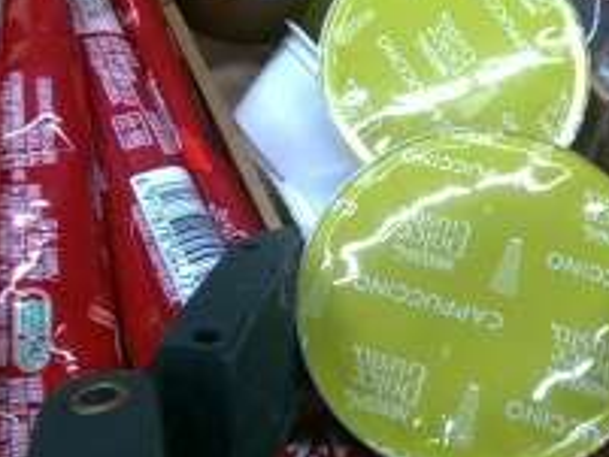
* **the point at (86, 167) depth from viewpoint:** 13.5 cm
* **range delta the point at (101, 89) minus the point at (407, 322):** 6.8 cm
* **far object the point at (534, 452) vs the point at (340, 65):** the point at (340, 65)
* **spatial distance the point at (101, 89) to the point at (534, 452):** 11.7 cm
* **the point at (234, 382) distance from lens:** 7.0 cm
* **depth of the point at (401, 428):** 7.8 cm
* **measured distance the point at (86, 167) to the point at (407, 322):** 8.0 cm
